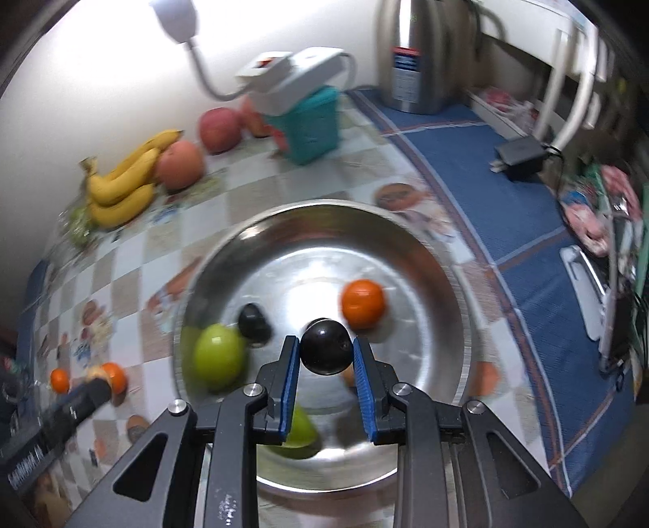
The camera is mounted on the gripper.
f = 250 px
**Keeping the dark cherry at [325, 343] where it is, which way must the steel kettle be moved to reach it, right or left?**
left

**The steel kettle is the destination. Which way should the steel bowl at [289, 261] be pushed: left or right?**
right

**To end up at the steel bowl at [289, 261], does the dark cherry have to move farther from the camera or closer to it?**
farther

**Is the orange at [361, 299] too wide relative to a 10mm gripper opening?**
Yes

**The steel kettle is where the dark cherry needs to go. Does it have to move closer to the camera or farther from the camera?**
farther

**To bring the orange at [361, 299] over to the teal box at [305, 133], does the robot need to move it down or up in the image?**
up

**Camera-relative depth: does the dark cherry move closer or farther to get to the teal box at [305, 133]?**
farther

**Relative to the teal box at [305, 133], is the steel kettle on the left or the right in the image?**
right

